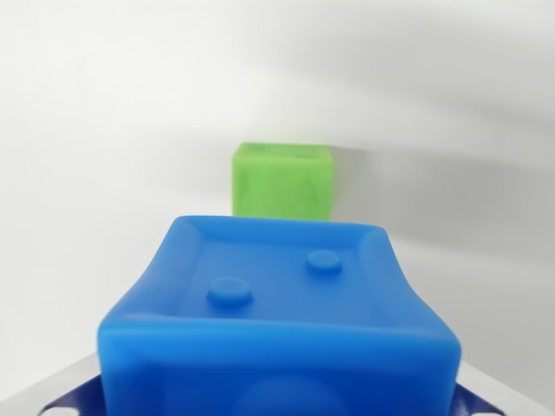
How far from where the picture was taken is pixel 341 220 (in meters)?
0.291

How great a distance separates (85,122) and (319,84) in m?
0.146

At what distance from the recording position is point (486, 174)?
282mm

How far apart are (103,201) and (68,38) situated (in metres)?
0.100

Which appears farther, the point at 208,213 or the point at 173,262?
the point at 208,213

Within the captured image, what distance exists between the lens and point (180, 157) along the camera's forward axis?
0.918ft

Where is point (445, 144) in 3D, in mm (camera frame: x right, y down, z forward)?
(101, -41, 277)

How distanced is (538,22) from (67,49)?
27.7cm

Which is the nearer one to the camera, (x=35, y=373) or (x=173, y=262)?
(x=173, y=262)

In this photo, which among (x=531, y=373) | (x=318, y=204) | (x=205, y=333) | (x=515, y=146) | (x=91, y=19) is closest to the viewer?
(x=205, y=333)

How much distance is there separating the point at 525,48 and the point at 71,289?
1.082 feet

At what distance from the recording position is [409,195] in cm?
28.7

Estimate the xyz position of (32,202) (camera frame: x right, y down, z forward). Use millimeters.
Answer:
(-164, -5, 289)

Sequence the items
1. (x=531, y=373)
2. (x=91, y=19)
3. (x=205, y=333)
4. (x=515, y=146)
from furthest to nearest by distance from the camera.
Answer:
(x=531, y=373) → (x=515, y=146) → (x=91, y=19) → (x=205, y=333)

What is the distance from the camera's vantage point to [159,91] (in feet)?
0.881

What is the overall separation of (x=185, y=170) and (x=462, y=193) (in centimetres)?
18.0

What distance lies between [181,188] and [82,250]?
8.2 centimetres

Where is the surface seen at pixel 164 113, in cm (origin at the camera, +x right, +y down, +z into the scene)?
(-7.4, -6.0, 27.2)

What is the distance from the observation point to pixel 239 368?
0.233 ft

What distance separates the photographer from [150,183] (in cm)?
28.5

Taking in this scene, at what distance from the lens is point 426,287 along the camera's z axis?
305 mm

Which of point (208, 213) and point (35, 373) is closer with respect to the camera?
point (208, 213)

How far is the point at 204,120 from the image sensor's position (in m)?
0.273
